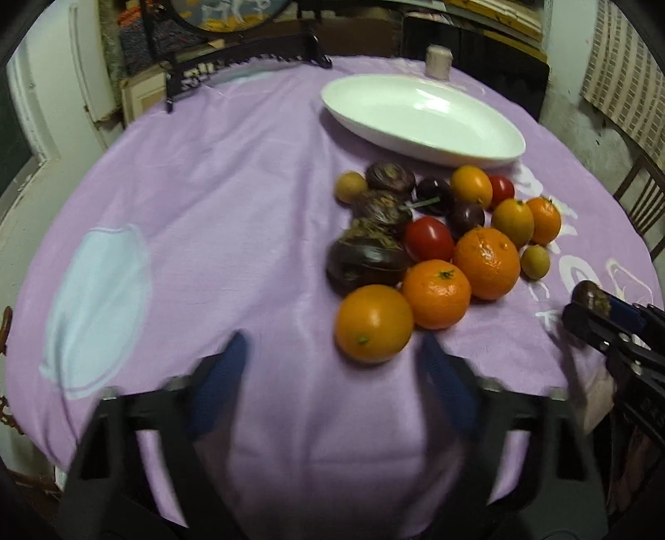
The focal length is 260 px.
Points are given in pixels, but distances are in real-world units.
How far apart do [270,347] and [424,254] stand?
0.321ft

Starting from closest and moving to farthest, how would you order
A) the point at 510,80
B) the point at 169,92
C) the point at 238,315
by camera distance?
the point at 238,315
the point at 169,92
the point at 510,80

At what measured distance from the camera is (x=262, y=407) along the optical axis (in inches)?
3.92

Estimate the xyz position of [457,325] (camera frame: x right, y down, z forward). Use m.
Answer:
(0.071, 0.035, 0.129)

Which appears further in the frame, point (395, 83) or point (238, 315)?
point (395, 83)

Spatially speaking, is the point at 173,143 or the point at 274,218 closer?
the point at 274,218

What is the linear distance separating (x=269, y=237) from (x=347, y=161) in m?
0.109

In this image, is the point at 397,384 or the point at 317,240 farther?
the point at 317,240

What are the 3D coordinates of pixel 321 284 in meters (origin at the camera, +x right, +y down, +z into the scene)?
(-0.006, 0.011, 0.143)

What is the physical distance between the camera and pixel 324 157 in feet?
0.720

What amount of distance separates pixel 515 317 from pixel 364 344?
108mm

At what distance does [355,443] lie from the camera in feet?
0.298

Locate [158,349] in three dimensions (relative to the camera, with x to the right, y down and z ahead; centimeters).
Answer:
(-9.9, 4.9, 11.5)

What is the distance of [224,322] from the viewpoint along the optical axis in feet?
0.419

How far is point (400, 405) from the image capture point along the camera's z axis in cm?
10.3

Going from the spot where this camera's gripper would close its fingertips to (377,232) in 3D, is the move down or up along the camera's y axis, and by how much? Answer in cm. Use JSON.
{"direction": "up", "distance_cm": 5.1}

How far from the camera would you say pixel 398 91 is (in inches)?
12.63

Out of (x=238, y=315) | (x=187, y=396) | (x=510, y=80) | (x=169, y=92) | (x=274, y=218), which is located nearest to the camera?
(x=187, y=396)

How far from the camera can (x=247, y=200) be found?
0.183m

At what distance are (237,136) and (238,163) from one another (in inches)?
2.58

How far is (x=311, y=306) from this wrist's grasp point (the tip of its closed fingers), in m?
0.017

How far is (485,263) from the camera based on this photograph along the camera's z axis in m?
0.123

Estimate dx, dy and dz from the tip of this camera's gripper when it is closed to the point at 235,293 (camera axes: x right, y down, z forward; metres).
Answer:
(-0.055, -0.018, 0.008)

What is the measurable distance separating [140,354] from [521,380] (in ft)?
0.723

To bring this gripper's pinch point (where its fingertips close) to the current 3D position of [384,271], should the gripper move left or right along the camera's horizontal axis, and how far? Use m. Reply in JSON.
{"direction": "right", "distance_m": 0.025}

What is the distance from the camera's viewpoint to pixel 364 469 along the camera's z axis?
0.272ft

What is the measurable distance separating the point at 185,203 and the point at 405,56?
1.257 meters
